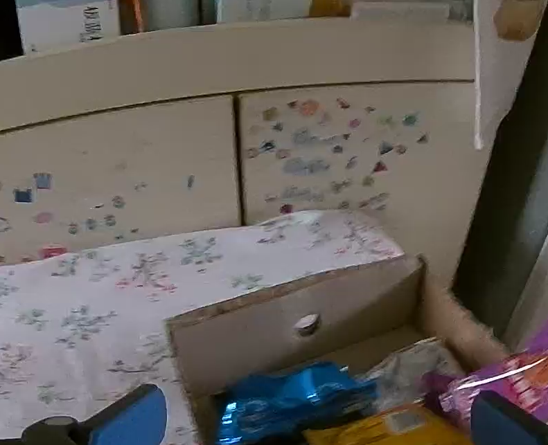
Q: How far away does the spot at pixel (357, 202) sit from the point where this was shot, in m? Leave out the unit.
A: 0.519
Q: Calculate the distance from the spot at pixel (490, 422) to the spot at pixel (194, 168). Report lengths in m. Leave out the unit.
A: 0.373
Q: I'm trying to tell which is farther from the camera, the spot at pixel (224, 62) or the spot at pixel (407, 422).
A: spot at pixel (224, 62)
